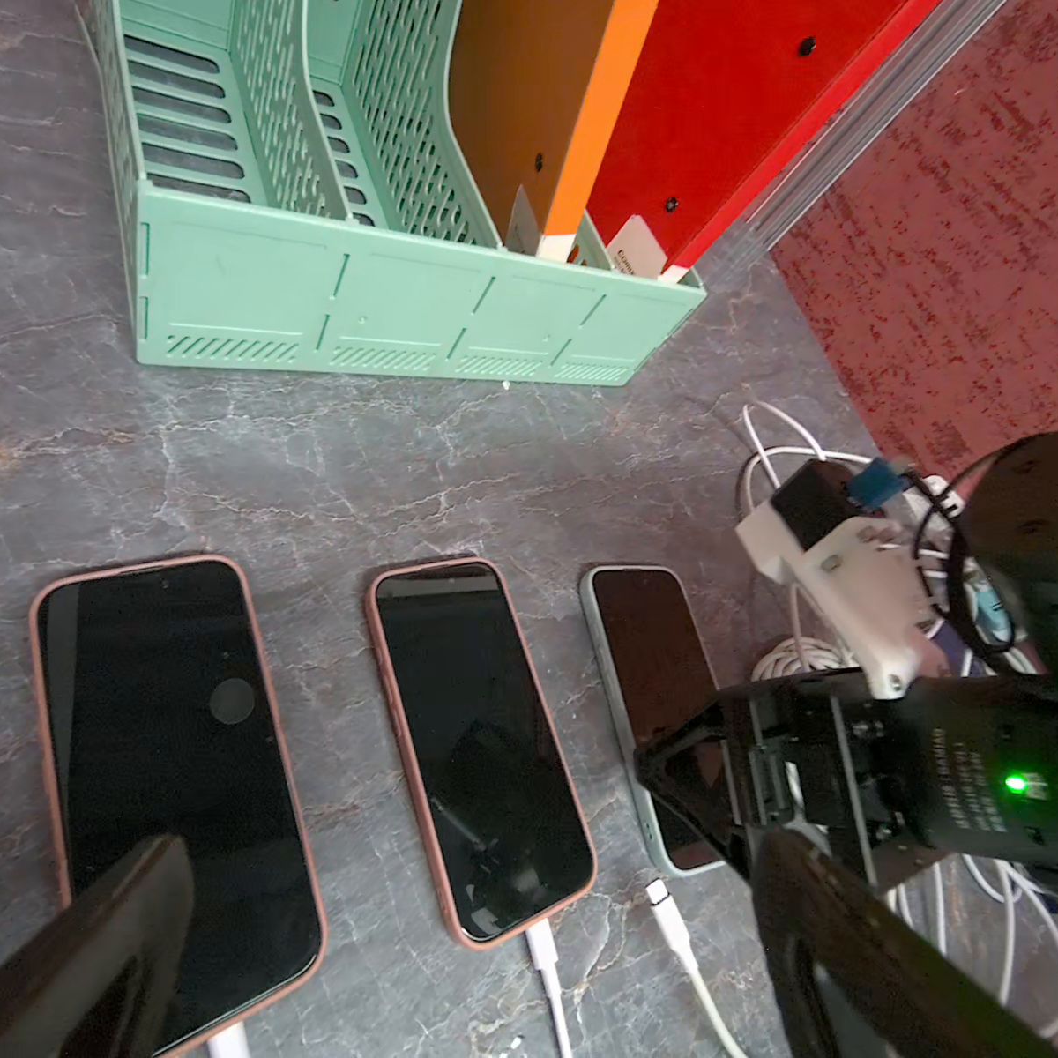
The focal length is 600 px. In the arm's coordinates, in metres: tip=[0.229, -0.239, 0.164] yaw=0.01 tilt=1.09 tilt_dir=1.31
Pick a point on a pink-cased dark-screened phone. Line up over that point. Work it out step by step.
Pink-cased dark-screened phone: pixel (504, 762)
Where the gripper would land: (281, 893)
Error right in the picture ≈ 0.090 m
Error up in the picture ≈ 0.048 m
Picture right, in the arm's axes = (cos(yaw), sin(yaw)) = (cos(0.01), sin(0.01)) = (1.000, 0.010)
Picture up, in the arm's axes = (-sin(yaw), cos(yaw)) = (-0.010, 1.000)
Move = error right × picture right + error up × picture up = 0.090 × (1.000, 0.010) + 0.048 × (-0.010, 1.000) = (0.090, 0.049) m
Target = tip + move = (0.229, -0.239) + (0.090, 0.049) = (0.319, -0.190) m
Length of the move = √(0.090² + 0.049²) = 0.102 m
Already lined up (within 0.02 m)? 0.102 ≥ 0.02, so no
